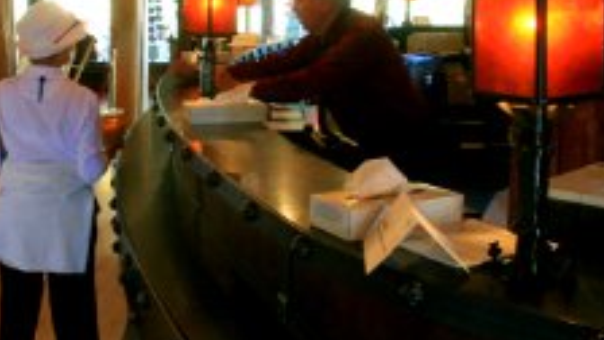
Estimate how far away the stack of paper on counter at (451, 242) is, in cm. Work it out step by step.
Endpoints: (362, 243), (516, 240)
Real span: about 29.2 cm
Span in pixels = sqrt((516 - 362)^2 + (243 - 240)^2) = 154 px
Focal length: about 980 px
Distance from the camera = focal length * real span / span in pixels = 980 * 29.2 / 154 = 185.8 cm
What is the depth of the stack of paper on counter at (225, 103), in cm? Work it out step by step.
Endpoints: (183, 113), (265, 104)
Real span: about 34.6 cm
Span in pixels = sqrt((265 - 183)^2 + (113 - 104)^2) = 82 px
Distance from the camera = focal length * real span / span in pixels = 980 * 34.6 / 82 = 413.5 cm
